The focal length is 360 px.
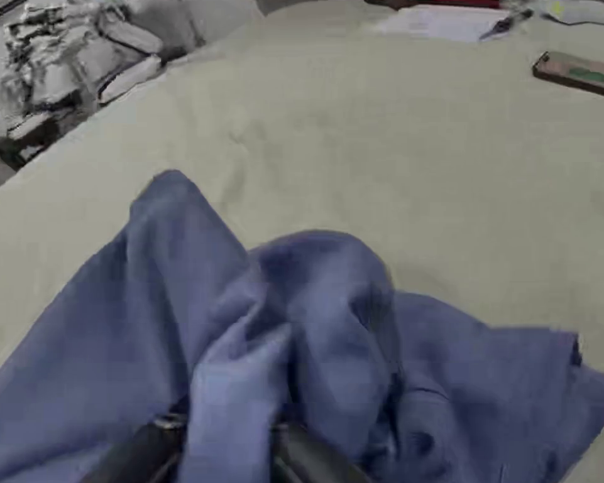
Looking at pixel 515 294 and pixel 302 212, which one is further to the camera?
pixel 302 212

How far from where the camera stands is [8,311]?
263 millimetres

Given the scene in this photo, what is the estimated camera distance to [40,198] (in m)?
0.473

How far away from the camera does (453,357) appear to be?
169 mm

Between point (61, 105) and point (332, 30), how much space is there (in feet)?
14.571

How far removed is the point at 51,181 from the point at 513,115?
0.666m

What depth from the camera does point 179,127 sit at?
0.462 meters

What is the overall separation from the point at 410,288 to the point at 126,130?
56.3 centimetres

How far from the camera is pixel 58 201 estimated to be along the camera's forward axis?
0.427 meters

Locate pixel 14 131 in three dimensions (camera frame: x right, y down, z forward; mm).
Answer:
(-2735, -1112, 2570)

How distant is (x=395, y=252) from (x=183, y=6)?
11.427 ft

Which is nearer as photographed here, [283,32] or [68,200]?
[68,200]

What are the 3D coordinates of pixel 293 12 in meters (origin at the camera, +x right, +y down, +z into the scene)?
(0.004, -0.630, 0.860)

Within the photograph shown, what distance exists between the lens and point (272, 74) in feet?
1.658

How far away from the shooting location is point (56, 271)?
0.288 metres

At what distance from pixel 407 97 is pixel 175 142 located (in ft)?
0.931

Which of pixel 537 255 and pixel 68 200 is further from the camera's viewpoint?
pixel 68 200

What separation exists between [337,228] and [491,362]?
0.404 ft

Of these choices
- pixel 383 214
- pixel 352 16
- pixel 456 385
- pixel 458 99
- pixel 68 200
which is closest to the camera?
pixel 456 385

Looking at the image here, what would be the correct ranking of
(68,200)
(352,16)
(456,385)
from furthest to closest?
(352,16) → (68,200) → (456,385)

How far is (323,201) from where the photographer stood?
0.256 metres

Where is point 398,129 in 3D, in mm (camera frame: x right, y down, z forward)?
(87, -97, 300)

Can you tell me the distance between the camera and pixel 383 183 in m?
0.253
